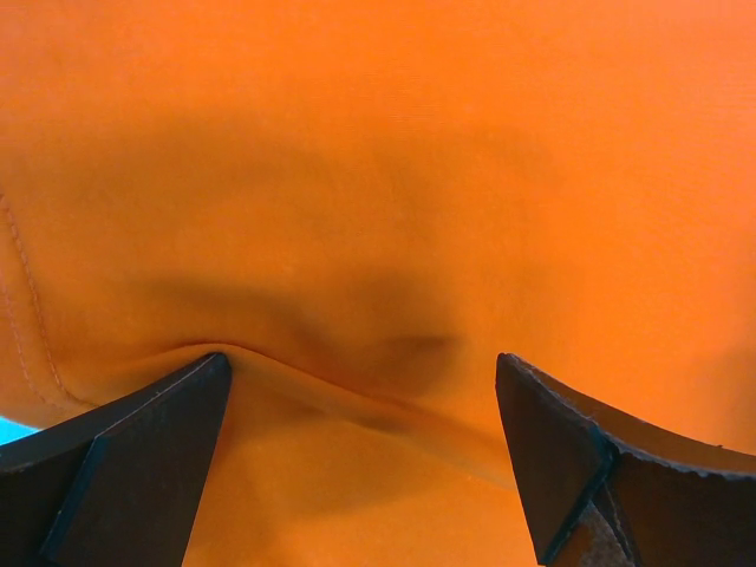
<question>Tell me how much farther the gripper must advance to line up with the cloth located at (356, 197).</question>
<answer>38 mm.</answer>
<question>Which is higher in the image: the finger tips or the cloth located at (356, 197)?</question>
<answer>The cloth located at (356, 197).</answer>
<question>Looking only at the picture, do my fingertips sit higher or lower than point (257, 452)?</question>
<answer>Higher.</answer>
